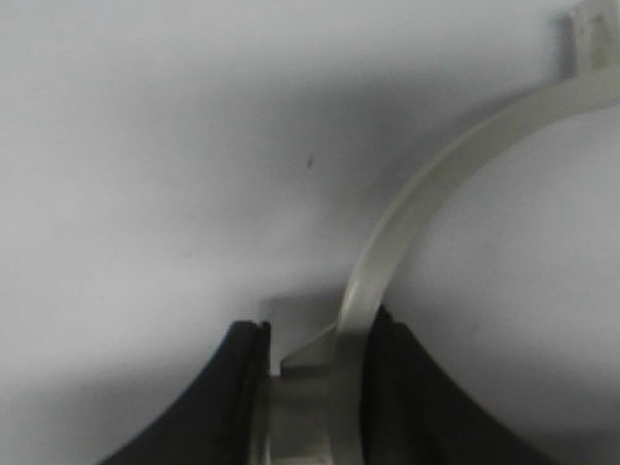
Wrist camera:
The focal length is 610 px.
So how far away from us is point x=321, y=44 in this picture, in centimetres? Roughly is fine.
It's about 14 cm away.

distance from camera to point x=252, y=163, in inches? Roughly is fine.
5 in, roughly.

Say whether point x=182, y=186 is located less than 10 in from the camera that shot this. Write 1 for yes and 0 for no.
1

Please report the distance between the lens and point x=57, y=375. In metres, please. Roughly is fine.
I'd estimate 0.14 m.

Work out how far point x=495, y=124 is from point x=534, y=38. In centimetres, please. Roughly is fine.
Roughly 3 cm.

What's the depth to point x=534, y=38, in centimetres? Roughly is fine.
The camera is 14 cm from point x=534, y=38.

